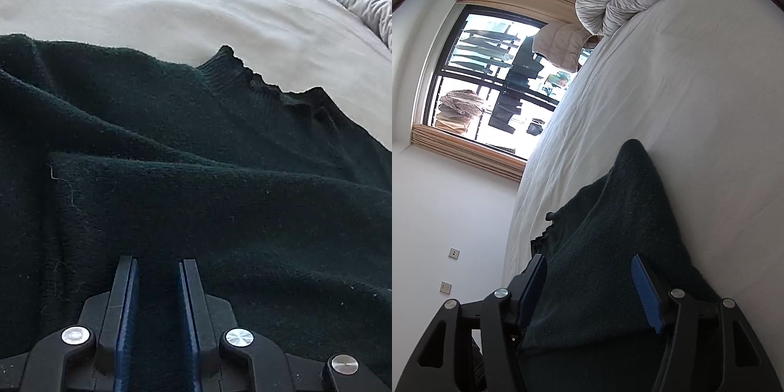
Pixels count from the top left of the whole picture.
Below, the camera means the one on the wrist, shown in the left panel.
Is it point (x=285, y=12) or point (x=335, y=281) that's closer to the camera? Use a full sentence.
For point (x=285, y=12) versus point (x=335, y=281), closer to the camera is point (x=335, y=281).

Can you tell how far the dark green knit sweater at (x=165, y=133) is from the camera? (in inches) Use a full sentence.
The depth at the dark green knit sweater at (x=165, y=133) is 6.9 inches.

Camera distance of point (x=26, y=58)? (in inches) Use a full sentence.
From where the picture was taken, point (x=26, y=58) is about 5.8 inches away.

